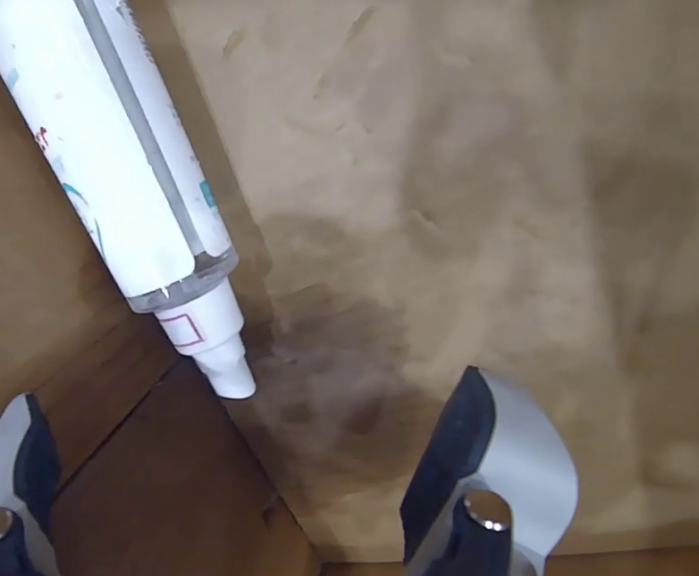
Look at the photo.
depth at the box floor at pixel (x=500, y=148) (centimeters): 12.9
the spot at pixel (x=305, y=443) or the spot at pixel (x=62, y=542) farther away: spot at pixel (x=305, y=443)
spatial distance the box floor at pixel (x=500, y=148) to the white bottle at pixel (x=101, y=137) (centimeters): 10.4
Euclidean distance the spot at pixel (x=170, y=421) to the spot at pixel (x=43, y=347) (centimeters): 5.5
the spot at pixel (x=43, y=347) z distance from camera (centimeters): 11.2
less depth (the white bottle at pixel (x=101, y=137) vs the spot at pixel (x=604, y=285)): white bottle at pixel (x=101, y=137)
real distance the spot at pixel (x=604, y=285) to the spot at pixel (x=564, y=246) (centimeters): 1.7
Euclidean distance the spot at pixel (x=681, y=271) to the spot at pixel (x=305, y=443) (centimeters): 14.2
